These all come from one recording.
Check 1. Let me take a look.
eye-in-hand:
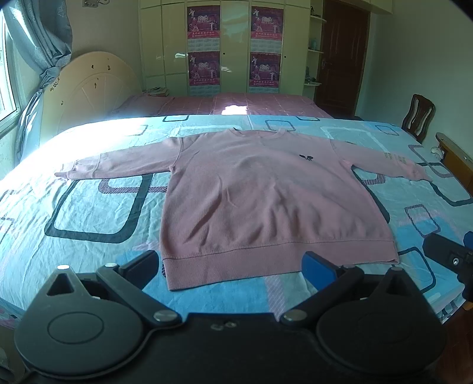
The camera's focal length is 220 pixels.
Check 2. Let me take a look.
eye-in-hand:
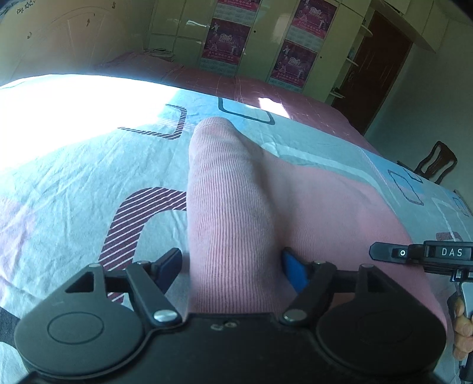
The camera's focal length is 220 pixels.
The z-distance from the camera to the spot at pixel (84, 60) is 0.786 meters.
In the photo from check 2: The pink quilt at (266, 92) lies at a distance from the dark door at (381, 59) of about 2.417 meters.
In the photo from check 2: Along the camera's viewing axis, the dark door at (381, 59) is 2.109 meters out.
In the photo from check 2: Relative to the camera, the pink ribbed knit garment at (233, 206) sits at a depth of 0.134 meters.
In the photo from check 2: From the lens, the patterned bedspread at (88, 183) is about 0.175 meters away.
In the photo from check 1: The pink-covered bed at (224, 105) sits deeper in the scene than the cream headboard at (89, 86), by 0.500 meters.
